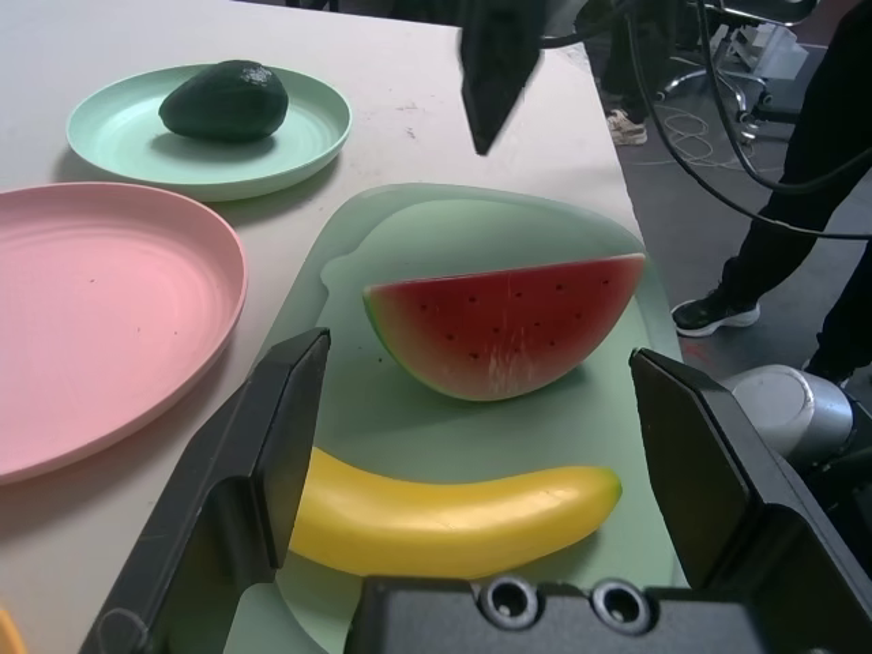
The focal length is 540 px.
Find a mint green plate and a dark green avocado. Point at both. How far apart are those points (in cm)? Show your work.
Mint green plate: at (138, 149), depth ≈ 37.3 cm
Dark green avocado: at (225, 101), depth ≈ 35.9 cm
Gap in the image plane ≈ 7.2 cm
Depth gap = 37.3 − 35.9 = 1.4 cm
Total distance = √(gap in the image plane² + depth gap²) = √(7.2² + 1.4²) = 7.3 cm
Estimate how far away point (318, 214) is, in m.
0.344
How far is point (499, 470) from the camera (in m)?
0.226
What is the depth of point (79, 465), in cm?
21.2
